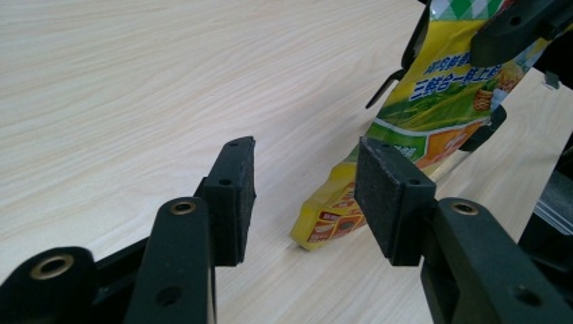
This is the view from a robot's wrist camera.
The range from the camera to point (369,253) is 24.1cm.
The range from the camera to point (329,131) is 31.5cm.
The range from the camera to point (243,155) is 9.3cm.
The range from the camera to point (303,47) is 40.0cm.
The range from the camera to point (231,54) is 36.1cm.
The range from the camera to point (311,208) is 19.1cm.
